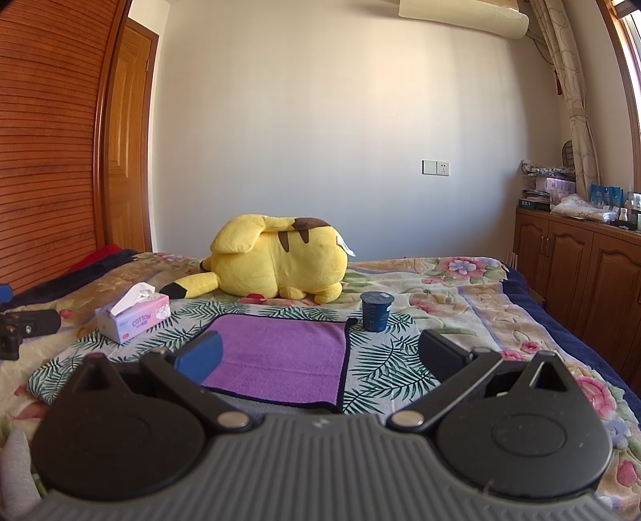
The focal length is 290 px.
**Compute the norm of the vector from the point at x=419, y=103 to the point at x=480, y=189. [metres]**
0.63m

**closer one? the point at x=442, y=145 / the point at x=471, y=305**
The point at x=471, y=305

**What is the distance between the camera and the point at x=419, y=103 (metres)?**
1.49m

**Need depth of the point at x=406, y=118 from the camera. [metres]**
1.53m

